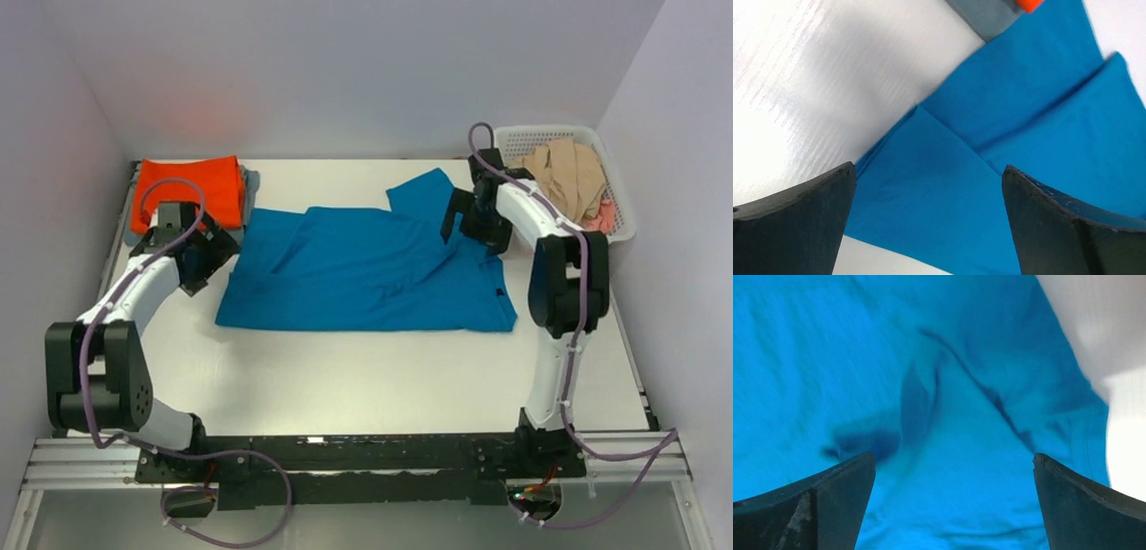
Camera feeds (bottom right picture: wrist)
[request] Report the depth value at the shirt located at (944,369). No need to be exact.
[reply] ~6 in.
